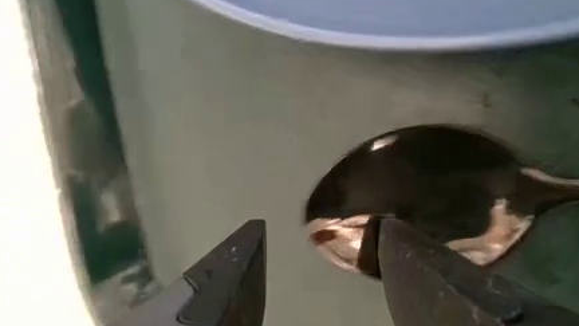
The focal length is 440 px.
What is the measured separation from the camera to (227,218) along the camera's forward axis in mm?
165

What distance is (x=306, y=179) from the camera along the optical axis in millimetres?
147

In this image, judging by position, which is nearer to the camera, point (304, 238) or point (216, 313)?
point (216, 313)

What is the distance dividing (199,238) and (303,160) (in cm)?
5.6

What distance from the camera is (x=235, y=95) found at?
159 mm

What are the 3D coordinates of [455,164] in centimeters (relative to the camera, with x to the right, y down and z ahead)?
(4.4, 0.0, 11.6)

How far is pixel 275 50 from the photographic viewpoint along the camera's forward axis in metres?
0.146

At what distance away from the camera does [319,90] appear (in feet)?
0.462

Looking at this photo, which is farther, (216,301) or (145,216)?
(145,216)

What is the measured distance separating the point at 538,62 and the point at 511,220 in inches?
1.63

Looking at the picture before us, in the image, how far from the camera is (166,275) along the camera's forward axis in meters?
0.178

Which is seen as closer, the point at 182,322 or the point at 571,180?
the point at 182,322

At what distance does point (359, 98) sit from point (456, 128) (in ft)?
0.101

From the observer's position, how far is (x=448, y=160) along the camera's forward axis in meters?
0.116

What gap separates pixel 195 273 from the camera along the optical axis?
7.3 centimetres

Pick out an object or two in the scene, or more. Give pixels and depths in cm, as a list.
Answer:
- slim dark metal spoon (436,193): 11.8 cm

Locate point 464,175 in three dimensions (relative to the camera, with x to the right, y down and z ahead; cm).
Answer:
(4.7, 0.3, 11.5)

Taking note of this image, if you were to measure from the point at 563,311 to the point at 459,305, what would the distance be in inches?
0.58
